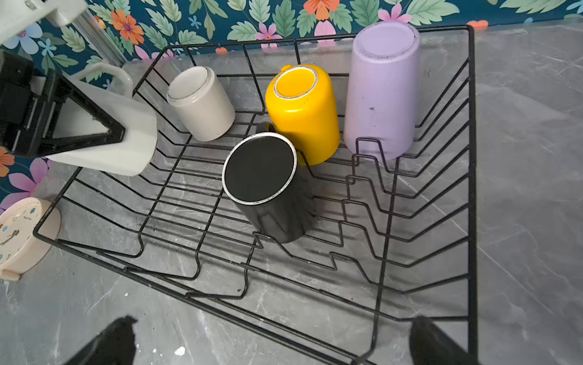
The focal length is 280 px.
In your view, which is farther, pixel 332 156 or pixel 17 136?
pixel 332 156

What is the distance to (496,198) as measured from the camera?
330 mm

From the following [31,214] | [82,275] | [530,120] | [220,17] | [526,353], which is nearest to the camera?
[526,353]

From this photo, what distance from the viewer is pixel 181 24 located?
0.612m

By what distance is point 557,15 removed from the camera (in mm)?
446

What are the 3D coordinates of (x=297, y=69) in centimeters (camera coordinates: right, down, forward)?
(0.7, -12.5, 32.4)

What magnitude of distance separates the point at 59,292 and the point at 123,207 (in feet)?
0.480

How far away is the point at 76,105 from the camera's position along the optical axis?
0.762 ft

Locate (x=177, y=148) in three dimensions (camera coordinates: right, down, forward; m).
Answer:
(-0.211, -0.061, 0.498)

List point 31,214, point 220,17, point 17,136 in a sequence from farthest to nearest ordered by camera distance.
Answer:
point 220,17, point 31,214, point 17,136

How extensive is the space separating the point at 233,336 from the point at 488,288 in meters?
0.268

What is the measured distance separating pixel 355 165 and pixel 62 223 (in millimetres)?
521

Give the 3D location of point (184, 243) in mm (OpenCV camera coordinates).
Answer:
(-155, 82, 394)

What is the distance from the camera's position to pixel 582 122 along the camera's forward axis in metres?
0.348

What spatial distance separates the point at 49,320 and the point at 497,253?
1.913 ft

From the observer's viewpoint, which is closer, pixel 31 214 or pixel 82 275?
pixel 82 275

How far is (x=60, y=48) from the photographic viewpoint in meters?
0.628

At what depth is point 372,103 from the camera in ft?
0.957

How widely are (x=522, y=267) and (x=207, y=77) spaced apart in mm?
425

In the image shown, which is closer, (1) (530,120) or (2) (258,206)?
(2) (258,206)

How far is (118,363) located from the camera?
0.084m

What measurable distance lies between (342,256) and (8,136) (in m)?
0.323

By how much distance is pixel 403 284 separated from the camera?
0.309 m
